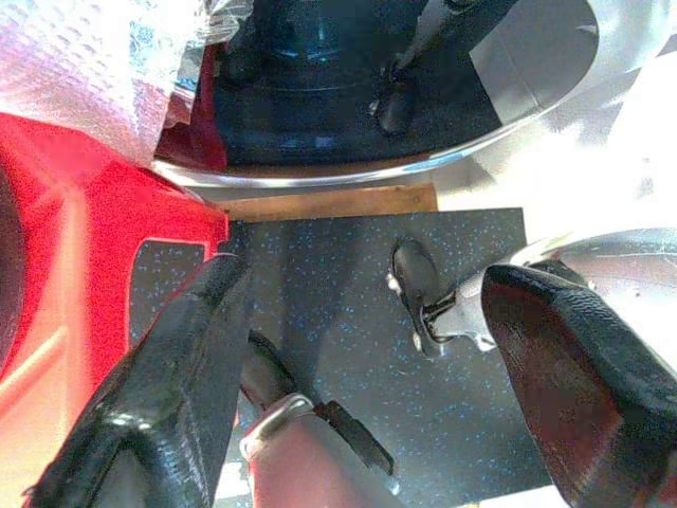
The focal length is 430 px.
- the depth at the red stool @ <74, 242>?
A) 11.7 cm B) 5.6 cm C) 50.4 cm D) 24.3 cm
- D
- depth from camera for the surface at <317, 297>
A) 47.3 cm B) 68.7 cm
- B
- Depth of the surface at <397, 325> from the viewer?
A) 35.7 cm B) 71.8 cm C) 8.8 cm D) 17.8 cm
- B
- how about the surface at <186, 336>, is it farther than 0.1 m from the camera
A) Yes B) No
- B
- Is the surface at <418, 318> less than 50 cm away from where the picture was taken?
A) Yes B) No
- B
